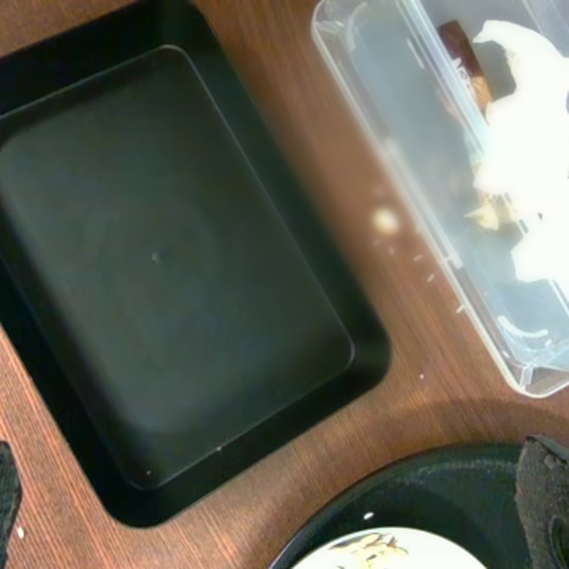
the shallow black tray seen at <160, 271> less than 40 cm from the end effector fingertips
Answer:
Yes
